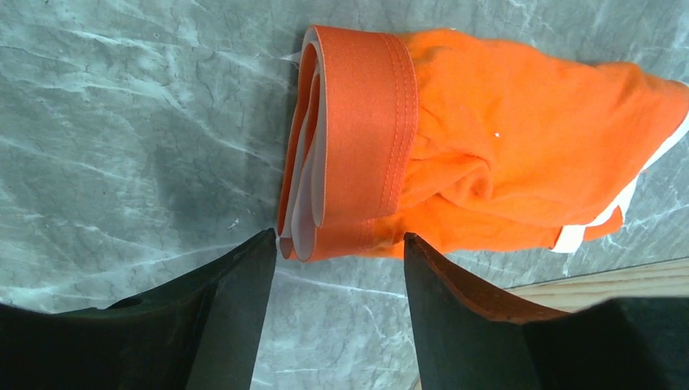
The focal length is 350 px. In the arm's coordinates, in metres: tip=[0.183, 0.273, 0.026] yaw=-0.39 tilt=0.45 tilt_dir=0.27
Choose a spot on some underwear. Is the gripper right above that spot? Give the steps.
Underwear: at (504, 146)
Going straight down, the gripper lands at: (337, 237)
Gap right in the image ≈ 0.070 m
Gap up in the image ≈ 0.034 m
Image right, in the arm's axes = (cos(yaw), sin(yaw)) = (cos(-0.39), sin(-0.39)) = (0.925, -0.380)
Image up, in the arm's axes = (-sin(yaw), cos(yaw)) = (0.380, 0.925)
Move = gap right · image right + gap up · image up = 0.070 · (0.925, -0.380) + 0.034 · (0.380, 0.925) = (0.078, 0.005) m
Goal = tip + move = (0.183, 0.273) + (0.078, 0.005) = (0.261, 0.278) m
Length of the move = √(0.078² + 0.005²) = 0.078 m
Lined up (within 0.02 m)? 0.078 ≥ 0.02, so no
